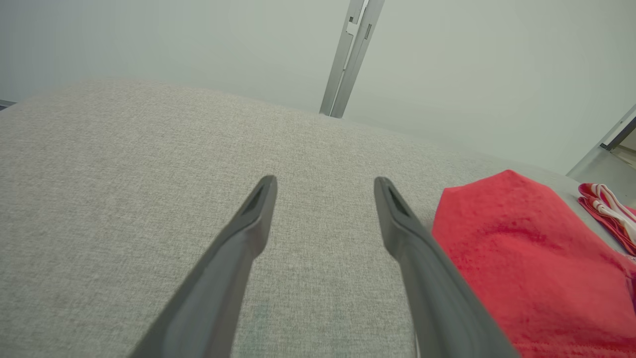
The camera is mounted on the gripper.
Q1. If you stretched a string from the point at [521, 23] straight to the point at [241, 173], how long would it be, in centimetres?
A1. Roughly 80.5 cm in a straight line.

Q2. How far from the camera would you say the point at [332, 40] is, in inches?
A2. Estimated at 24.3 in.

